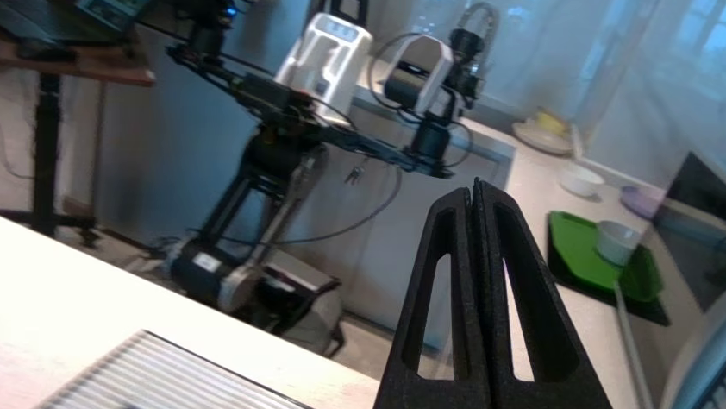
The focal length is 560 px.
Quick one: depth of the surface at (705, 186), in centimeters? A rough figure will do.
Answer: around 67 cm
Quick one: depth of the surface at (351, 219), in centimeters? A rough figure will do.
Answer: around 174 cm
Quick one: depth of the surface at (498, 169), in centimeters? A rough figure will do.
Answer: around 154 cm
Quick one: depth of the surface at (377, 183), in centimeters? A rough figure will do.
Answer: around 167 cm
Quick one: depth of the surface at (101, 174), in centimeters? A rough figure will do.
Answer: around 190 cm
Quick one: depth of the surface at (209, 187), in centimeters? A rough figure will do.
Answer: around 178 cm
